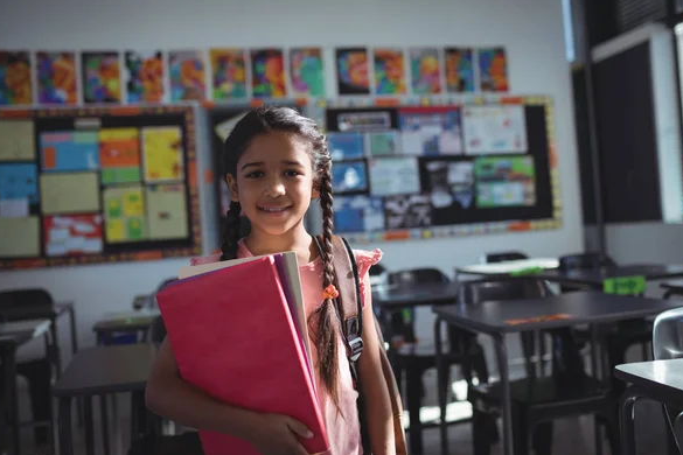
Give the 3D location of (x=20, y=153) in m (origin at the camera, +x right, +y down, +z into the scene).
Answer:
(-2.39, -0.55, 4.78)

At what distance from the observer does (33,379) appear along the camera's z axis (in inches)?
124

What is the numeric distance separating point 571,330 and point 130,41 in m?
4.08

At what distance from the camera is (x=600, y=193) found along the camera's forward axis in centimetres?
579

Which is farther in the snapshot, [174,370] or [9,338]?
[9,338]

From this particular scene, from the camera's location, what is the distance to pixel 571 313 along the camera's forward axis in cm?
206

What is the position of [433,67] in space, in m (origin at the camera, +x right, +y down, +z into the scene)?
(0.78, -1.37, 5.48)

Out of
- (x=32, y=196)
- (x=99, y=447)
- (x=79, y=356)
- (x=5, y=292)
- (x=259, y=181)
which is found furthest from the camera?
(x=32, y=196)

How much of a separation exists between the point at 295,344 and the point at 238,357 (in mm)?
79

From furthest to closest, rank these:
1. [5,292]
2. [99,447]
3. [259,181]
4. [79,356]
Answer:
[5,292] > [99,447] > [79,356] > [259,181]

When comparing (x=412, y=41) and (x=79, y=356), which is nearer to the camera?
(x=79, y=356)

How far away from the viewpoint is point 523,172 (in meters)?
5.59

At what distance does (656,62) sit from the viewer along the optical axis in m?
5.10

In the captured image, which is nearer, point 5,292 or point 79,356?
point 79,356

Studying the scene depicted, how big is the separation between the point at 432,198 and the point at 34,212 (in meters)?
3.12

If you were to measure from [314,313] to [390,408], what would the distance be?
0.21 meters

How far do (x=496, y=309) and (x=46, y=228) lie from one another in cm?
374

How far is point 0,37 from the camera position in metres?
4.82

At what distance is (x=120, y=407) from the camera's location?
3.88m

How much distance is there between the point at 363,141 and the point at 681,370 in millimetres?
4293

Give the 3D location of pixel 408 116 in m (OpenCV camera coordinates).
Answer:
(0.56, -0.93, 5.39)

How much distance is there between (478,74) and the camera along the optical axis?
18.2ft

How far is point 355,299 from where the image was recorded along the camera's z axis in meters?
1.07
